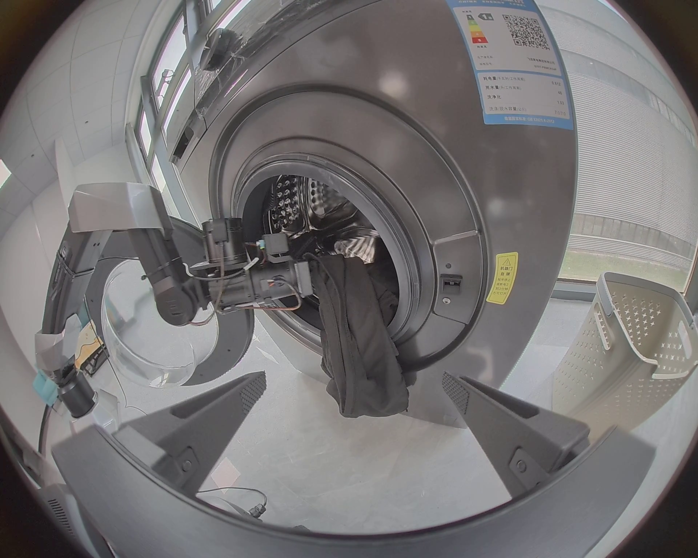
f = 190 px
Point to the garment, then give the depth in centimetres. (357, 349), 26.7 cm
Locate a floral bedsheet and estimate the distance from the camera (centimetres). I can't answer that: there isn't a floral bedsheet in the photo.
